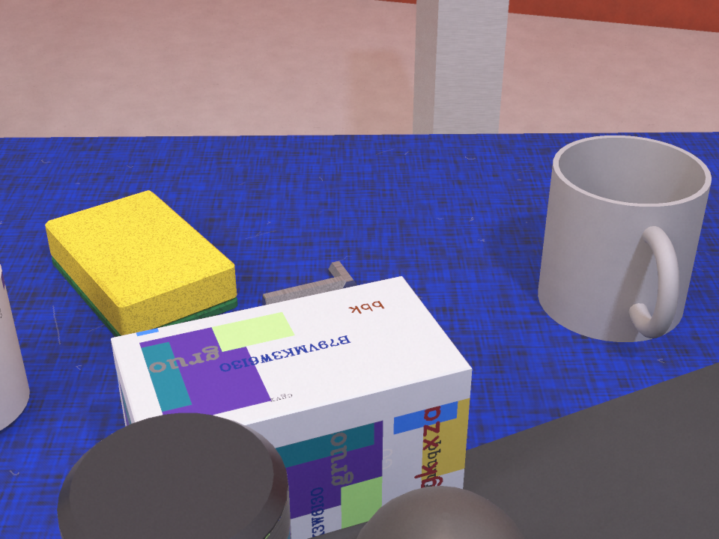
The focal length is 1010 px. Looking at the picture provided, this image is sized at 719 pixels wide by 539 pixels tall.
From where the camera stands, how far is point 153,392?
1.308 feet

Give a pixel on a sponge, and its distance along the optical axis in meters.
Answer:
(141, 265), 0.560 meters

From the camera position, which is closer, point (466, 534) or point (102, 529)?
point (102, 529)

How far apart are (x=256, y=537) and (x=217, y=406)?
0.12 metres

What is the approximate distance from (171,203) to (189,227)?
9.2 centimetres

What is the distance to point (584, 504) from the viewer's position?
44.7cm

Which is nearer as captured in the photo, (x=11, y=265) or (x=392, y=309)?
(x=392, y=309)

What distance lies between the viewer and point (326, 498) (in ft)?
1.38

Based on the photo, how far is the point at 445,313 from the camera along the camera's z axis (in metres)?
0.57

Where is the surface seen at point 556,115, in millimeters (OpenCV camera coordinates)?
(506, -396, 2599)

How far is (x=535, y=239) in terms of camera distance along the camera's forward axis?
2.105ft

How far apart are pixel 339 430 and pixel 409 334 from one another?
0.178 ft

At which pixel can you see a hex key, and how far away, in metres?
(313, 287), 0.581 metres

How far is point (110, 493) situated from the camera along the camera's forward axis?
28.6 cm

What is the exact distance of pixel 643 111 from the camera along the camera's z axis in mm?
2622

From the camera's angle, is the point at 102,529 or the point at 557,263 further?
the point at 557,263

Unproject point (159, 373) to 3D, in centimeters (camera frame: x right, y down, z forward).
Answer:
(-8.1, 4.2, 40.8)

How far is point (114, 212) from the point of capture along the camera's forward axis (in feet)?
2.00

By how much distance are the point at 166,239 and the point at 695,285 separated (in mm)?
312
